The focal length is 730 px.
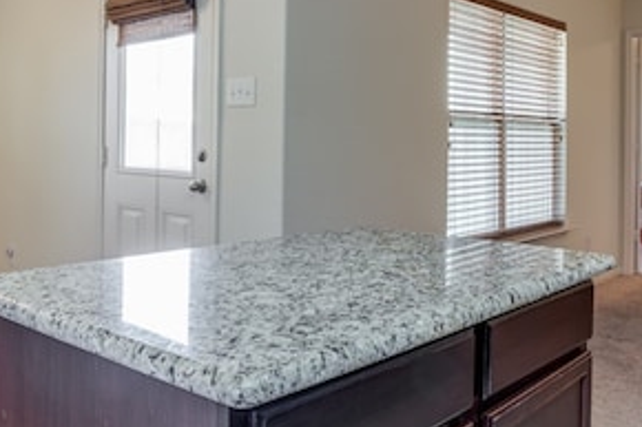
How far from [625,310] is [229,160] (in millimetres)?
3333

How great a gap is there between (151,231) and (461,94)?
2.10m

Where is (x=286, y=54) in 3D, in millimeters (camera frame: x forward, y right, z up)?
(3127, -153, 691)

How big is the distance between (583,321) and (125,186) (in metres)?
2.63

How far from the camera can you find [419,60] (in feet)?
13.3

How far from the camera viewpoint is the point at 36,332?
1.13 metres

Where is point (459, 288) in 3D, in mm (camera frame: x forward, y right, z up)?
(1410, 242, -131)

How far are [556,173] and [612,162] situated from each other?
3.30 ft

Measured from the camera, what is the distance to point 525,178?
5.45 metres

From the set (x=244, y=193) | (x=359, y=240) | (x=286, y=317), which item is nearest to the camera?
(x=286, y=317)

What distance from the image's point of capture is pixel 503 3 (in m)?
4.88

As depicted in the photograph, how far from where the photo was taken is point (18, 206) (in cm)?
449

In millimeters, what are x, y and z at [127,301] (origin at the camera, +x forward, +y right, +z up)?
(1145, -309, -140)

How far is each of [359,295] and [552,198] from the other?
480cm

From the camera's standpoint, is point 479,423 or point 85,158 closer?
point 479,423

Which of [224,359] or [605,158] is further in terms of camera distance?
[605,158]

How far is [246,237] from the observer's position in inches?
128

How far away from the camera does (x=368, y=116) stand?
3673 mm

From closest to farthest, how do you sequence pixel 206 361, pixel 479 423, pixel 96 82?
1. pixel 206 361
2. pixel 479 423
3. pixel 96 82

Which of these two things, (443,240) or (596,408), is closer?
(443,240)

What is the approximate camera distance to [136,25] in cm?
369

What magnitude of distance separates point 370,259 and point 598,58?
17.1 ft

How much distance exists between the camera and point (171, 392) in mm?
936
